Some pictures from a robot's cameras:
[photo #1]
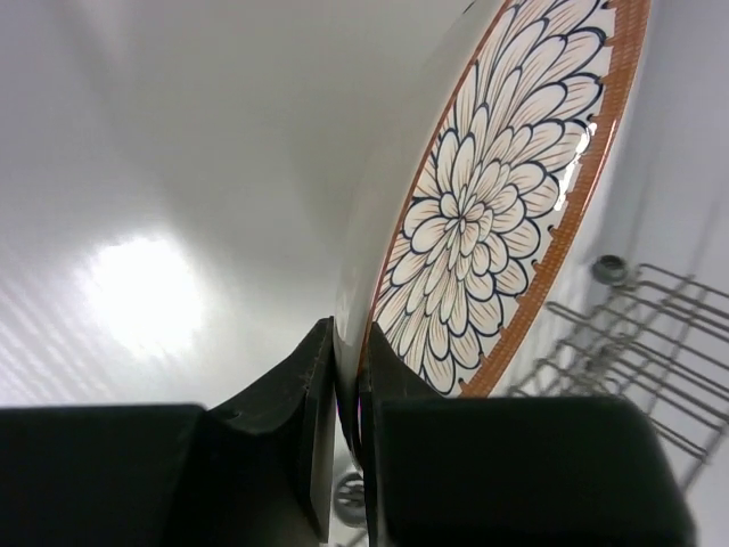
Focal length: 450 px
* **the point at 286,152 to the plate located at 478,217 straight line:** 9 centimetres.
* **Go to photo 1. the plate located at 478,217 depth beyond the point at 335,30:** 3 centimetres.
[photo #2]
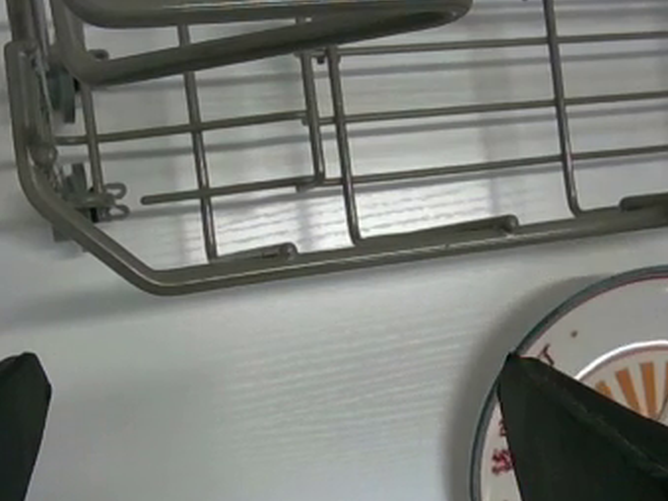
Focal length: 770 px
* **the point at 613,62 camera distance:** 39 centimetres.
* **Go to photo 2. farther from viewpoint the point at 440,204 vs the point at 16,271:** The point at 440,204.
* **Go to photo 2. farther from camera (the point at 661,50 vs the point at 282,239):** The point at 661,50.
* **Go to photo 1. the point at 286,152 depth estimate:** 18 centimetres.
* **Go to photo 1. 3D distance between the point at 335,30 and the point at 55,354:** 16 centimetres.
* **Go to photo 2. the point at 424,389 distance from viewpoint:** 36 centimetres.
